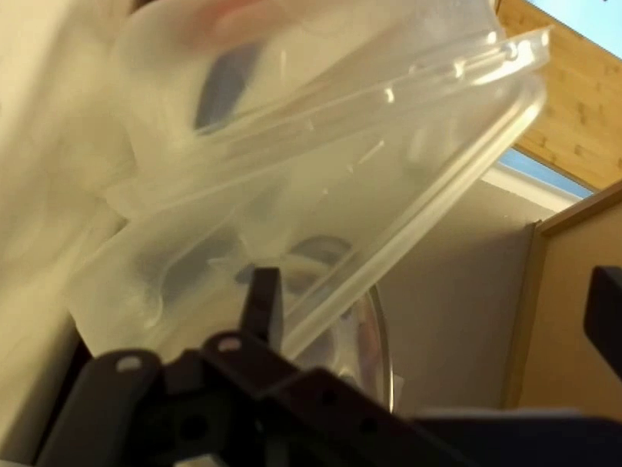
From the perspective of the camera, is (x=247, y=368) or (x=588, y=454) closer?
(x=588, y=454)

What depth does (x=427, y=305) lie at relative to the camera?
0.80 m

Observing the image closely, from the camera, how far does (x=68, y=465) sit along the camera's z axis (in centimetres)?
8.6

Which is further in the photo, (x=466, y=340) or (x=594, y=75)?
(x=594, y=75)

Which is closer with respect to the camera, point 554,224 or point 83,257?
point 83,257

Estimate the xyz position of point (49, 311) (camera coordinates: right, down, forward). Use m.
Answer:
(-0.124, 0.037, 0.272)

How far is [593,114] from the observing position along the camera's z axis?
39.32 inches

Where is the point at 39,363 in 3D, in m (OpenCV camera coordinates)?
(-0.137, 0.066, 0.291)

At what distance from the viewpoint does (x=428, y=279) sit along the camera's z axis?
0.81 metres

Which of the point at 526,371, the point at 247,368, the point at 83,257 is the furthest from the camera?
the point at 526,371

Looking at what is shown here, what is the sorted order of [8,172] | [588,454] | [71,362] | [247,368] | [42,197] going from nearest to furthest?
[588,454], [247,368], [8,172], [42,197], [71,362]

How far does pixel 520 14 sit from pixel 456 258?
1.666 feet

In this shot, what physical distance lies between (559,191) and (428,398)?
417 mm

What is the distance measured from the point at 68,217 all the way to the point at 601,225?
683mm

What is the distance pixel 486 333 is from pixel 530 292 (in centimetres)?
8.8

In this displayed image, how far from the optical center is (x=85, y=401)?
0.10m

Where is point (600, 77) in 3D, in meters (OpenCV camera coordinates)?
(0.543, -0.293, 1.037)

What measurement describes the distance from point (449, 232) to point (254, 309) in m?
0.74

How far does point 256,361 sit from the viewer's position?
0.365 ft

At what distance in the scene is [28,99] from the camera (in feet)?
0.57

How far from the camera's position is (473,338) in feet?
2.60

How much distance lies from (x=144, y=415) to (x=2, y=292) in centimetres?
13.8

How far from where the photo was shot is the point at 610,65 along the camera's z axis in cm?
105.3
